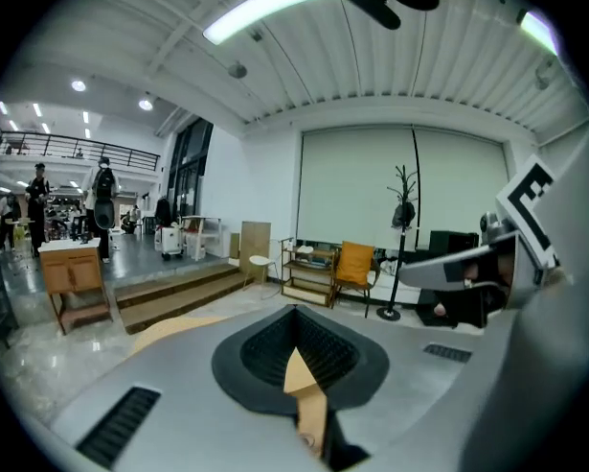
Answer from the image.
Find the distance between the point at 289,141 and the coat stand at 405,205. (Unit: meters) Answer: roughly 1.934 m
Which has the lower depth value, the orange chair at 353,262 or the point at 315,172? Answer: the orange chair at 353,262
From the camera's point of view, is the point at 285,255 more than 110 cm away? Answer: yes
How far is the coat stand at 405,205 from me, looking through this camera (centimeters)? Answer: roughly 132.2 cm
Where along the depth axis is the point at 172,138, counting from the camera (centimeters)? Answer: roughly 402.6 cm
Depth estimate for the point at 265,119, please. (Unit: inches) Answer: roughly 85.5 in
